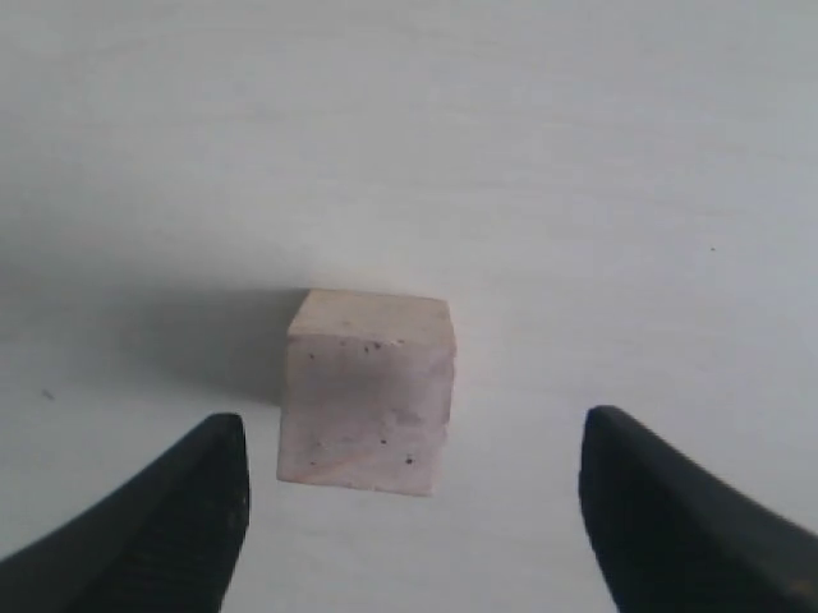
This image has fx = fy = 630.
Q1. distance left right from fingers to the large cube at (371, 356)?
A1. 9 millimeters left.

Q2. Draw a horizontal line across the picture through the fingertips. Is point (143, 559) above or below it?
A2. Below.

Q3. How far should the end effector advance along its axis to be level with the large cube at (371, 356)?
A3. 28 millimeters.

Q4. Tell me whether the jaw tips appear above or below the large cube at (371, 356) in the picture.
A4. Below.

